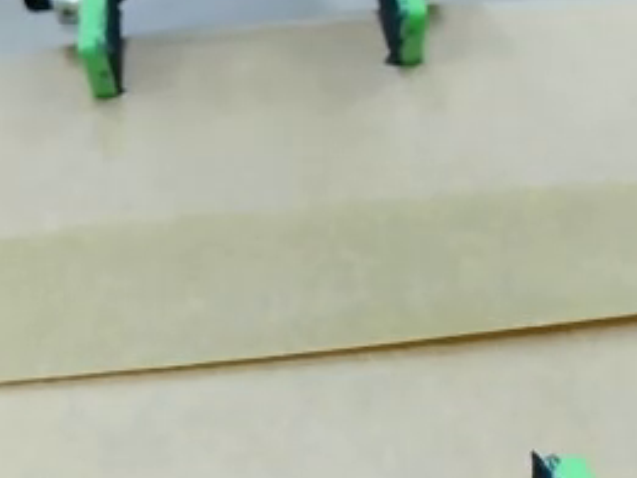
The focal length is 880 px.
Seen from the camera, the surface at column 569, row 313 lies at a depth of 19 cm.
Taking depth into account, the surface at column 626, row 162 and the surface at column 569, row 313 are 6 cm apart.
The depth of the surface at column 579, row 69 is 26 cm.
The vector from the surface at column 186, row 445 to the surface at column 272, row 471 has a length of 2 cm.
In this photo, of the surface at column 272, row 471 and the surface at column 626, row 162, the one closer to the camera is the surface at column 272, row 471.
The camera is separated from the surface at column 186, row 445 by 17 cm.
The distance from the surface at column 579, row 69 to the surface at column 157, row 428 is 17 cm.
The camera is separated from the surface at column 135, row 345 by 19 cm.
